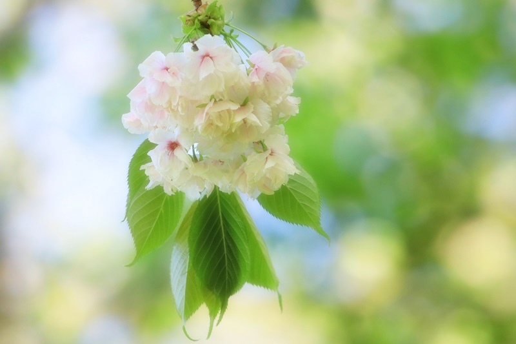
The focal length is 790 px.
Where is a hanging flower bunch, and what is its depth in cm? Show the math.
Location: (217, 117)
Edge pixels: (124, 124), (297, 111)
Apparent size = sqrt((297 - 124)^2 + (124 - 111)^2) = 173 px
Actual size ≈ 9.7 cm
Depth = focal length * actual size / apparent size = 790 * 9.7 / 173 = 44.3 cm
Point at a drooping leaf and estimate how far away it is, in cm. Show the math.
Location: (188, 279)
Edge pixels: (191, 206), (192, 339)
Apparent size = sqrt((192 - 191)^2 + (339 - 206)^2) = 133 px
Actual size ≈ 8.3 cm
Depth = focal length * actual size / apparent size = 790 * 8.3 / 133 = 49.3 cm
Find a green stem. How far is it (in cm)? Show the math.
Location: (248, 35)
Edge pixels: (227, 23), (266, 47)
Apparent size = sqrt((266 - 227)^2 + (47 - 23)^2) = 46 px
Actual size ≈ 2.8 cm
Depth = focal length * actual size / apparent size = 790 * 2.8 / 46 = 48.1 cm
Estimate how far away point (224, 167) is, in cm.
45.3
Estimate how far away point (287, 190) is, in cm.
50.4
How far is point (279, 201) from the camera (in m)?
0.505
